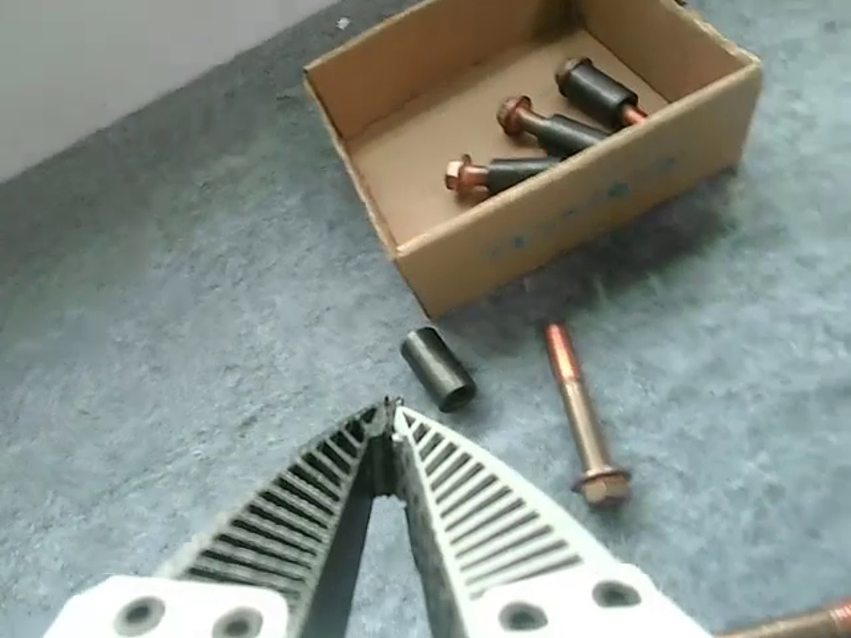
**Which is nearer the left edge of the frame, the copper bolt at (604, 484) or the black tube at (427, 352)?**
the black tube

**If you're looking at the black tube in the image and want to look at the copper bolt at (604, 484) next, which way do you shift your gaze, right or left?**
right

